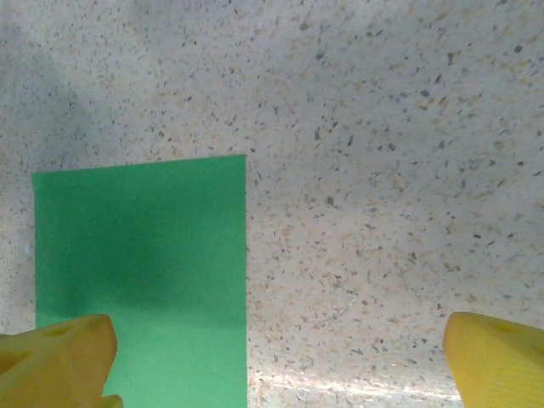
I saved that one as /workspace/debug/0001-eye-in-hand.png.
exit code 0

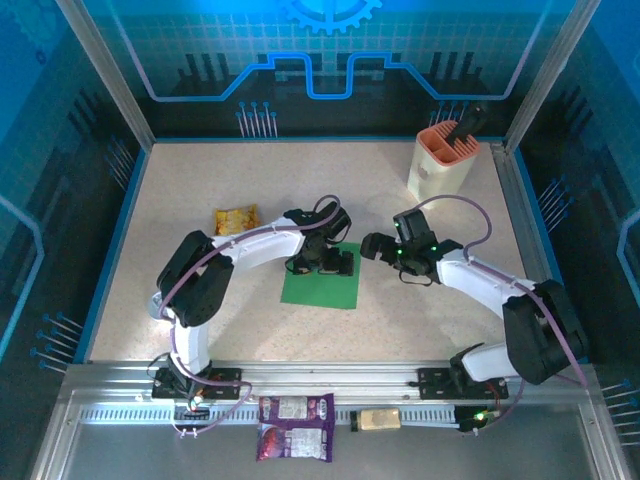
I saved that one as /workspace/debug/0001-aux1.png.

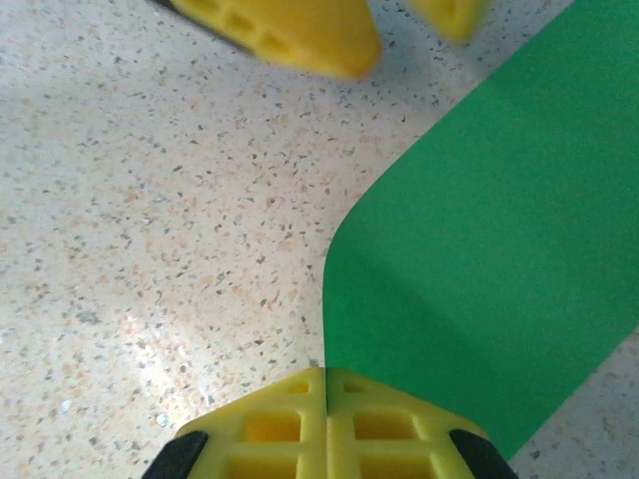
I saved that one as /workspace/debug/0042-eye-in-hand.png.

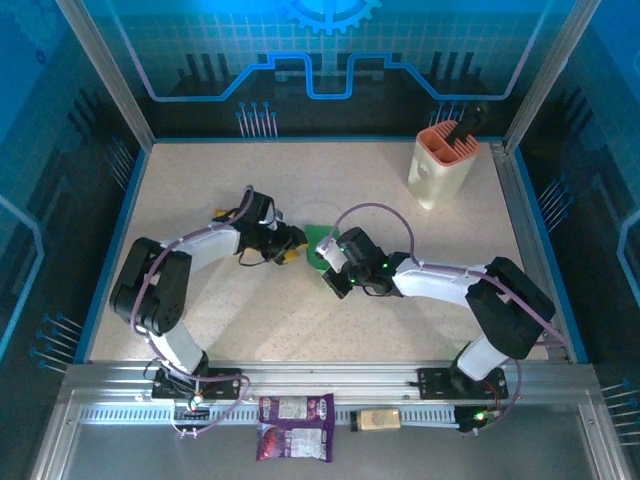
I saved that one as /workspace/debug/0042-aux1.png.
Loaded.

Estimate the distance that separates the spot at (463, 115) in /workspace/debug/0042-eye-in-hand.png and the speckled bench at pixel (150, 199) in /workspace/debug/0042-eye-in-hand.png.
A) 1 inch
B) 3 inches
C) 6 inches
C

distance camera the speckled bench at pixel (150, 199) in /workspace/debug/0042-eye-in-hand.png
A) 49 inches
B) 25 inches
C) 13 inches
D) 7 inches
D

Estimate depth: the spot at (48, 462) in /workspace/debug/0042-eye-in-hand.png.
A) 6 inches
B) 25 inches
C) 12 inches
A

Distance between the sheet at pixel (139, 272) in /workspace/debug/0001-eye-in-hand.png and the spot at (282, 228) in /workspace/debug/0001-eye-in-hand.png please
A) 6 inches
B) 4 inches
B

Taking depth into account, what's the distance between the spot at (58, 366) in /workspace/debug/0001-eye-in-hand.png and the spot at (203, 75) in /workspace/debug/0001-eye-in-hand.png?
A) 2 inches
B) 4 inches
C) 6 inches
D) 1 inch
C

